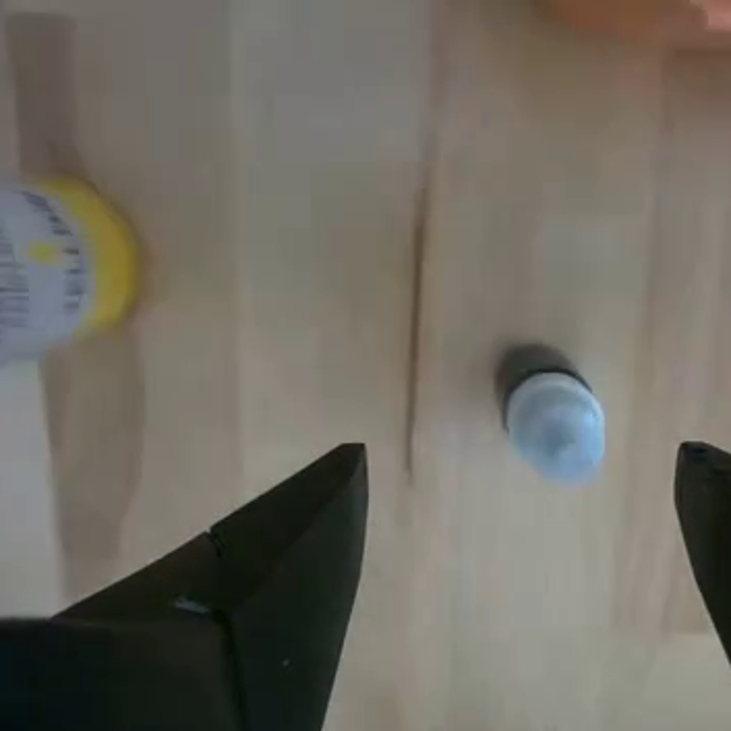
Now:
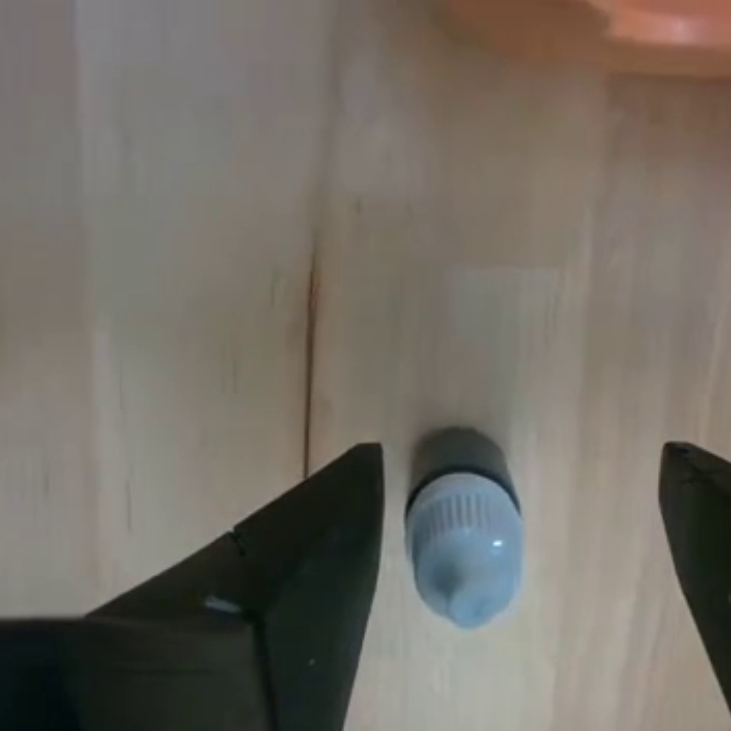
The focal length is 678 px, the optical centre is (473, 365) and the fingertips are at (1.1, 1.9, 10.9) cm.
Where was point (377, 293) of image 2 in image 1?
[474, 234]
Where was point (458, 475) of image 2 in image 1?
[548, 374]
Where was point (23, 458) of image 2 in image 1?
[182, 373]
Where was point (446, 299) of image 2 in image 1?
[531, 238]
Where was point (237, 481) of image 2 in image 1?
[354, 391]
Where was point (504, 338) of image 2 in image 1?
[580, 269]
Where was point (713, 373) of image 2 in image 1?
out of view
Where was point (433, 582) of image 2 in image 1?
[537, 442]
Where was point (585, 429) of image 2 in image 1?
[647, 345]
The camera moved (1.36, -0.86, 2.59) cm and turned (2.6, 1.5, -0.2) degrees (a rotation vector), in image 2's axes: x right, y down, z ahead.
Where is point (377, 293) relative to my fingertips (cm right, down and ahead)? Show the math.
Same point in image 1: (474, 234)
Lens distortion: small
Corrected for the turn = (474, 234) rotated by (-2.6, -1.5, 0.2) degrees = (457, 266)
Parallax in x = 457 - 377 = 80 px
Pixels from centre = 457 - 473 = -16 px
Depth = (focal length × move right - pixels from centre × move ahead) / parallax = (678 × 1.36 - (-16) × 2.59) / 80 = (922.08 - (-41.44)) / 80 = 963.52 / 80 = 12.0 cm
Right of the camera = (x - centre x) × depth / focal length = (377 - 473) × 12.0 / 678 = -1.7 cm
Down from the camera = (y - centre y) × depth / focal length = (293 - 365) × 12.0 / 678 = -1.3 cm
From the fingertips = (right, down, depth) - fingertips = (-1.7, -1.3, 12.0) - (1.1, 1.9, 10.9) = (-2.8, -3.2, 1.1) cm
Between the fingers? no
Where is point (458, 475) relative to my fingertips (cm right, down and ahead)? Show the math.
Same point in image 1: (548, 374)
Lens distortion: small
Corrected for the turn = (548, 374) rotated by (-2.6, -1.5, 0.2) degrees = (530, 405)
Parallax in x = 530 - 458 = 72 px
Pixels from centre = 530 - 473 = 57 px
Depth = (focal length × move right - pixels from centre × move ahead) / parallax = (678 × 1.36 - 57 × 2.59) / 72 = (922.08 - 147.63) / 72 = 774.45 / 72 = 10.8 cm
Right of the camera = (x - centre x) × depth / focal length = (458 - 473) × 10.8 / 678 = -0.2 cm
Down from the camera = (y - centre y) × depth / focal length = (475 - 365) × 10.8 / 678 = 1.8 cm
From the fingertips = (right, down, depth) - fingertips = (-0.2, 1.8, 10.8) - (1.1, 1.9, 10.9) = (-1.3, -0.1, -0.1) cm
Between the fingers? yes
